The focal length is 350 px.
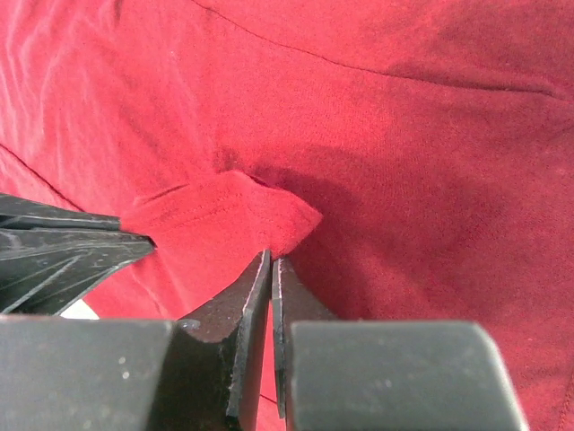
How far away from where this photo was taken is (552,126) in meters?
0.117

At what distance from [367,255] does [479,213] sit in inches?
2.15

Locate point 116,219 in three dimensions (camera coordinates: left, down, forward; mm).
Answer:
(96, -1, 196)

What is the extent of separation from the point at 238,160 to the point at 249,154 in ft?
0.033

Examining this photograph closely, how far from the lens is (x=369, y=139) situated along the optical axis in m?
0.156

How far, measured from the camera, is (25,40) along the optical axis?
326 millimetres

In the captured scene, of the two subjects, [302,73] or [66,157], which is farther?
[66,157]

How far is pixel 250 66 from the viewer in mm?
182

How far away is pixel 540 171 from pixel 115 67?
10.62 inches

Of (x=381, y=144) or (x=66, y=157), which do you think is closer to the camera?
(x=381, y=144)

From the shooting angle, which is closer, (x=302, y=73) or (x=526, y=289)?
(x=526, y=289)

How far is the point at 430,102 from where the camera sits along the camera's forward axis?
0.448 ft

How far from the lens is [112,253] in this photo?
0.628 feet

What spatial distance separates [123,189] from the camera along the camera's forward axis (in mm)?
294

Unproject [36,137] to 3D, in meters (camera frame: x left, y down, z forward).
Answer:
(0.269, -0.089, 0.372)

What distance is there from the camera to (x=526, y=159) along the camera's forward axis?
12.4 cm

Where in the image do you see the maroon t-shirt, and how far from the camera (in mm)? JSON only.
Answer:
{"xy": [404, 135], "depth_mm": 147}

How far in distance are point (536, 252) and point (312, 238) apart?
0.328ft
